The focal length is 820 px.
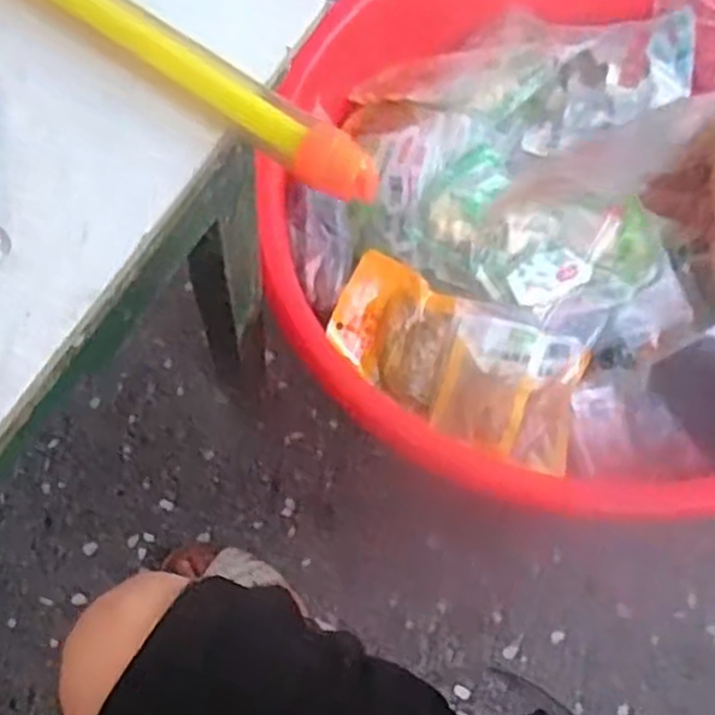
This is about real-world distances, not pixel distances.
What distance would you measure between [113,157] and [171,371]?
0.48 metres

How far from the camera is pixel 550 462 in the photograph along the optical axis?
0.79 meters

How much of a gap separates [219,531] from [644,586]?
1.437 feet

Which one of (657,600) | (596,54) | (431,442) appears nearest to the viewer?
(431,442)

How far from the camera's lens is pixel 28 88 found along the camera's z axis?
49.2 cm

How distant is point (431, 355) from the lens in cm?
83.0

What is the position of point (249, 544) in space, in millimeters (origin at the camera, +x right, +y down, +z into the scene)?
(-113, 197, 841)

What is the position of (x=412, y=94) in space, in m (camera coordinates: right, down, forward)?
(0.048, -0.254, 0.923)

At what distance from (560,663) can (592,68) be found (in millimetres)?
613

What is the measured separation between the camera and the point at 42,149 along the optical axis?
473 mm

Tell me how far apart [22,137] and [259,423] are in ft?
1.57

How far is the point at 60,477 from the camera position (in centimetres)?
87.2

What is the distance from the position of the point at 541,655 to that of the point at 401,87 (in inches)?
23.31

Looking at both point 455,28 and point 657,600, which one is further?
point 455,28

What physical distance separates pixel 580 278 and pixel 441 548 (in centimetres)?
29.3

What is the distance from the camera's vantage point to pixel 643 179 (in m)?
0.53

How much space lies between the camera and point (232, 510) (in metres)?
0.86

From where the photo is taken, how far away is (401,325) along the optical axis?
2.703 feet

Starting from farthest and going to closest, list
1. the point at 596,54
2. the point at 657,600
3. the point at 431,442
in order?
the point at 596,54 → the point at 657,600 → the point at 431,442

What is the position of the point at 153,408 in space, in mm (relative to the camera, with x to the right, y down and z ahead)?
(-229, 59, 911)

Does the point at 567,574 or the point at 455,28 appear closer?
the point at 567,574

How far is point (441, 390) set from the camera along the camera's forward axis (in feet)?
2.71

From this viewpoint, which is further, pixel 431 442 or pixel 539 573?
pixel 539 573
